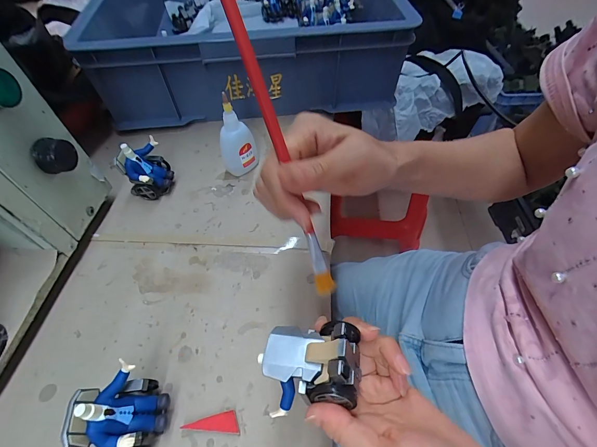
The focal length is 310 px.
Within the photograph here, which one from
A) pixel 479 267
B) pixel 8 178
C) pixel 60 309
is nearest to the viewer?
pixel 8 178

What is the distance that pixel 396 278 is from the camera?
0.49m

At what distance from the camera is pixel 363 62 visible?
1.310ft

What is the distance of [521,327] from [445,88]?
20.86 inches

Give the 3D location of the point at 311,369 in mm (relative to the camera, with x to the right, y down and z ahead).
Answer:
(8, 88, 190)

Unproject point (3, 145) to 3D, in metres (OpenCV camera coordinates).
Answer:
(-0.236, -0.063, 0.251)

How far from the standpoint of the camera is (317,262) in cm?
22.6

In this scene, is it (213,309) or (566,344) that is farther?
(213,309)

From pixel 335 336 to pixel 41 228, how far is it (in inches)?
11.06

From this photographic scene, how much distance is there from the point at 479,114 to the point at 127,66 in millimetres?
730

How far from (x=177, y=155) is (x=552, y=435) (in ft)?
1.57

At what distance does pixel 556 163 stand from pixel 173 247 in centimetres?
41.6

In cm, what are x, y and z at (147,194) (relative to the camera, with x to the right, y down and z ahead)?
(-17.8, -3.5, 37.1)

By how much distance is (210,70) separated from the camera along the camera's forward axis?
0.39m

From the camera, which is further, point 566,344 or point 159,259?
point 159,259

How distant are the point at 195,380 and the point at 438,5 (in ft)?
3.72

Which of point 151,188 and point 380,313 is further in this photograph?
point 380,313

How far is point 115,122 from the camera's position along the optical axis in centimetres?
44.9

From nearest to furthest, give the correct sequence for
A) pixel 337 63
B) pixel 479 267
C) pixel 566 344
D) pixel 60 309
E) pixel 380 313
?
pixel 566 344 → pixel 60 309 → pixel 479 267 → pixel 337 63 → pixel 380 313

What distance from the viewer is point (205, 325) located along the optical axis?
28.6cm

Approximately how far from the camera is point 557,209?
0.23 meters

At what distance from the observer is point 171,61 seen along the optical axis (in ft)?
1.23

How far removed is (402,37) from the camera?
0.38 meters
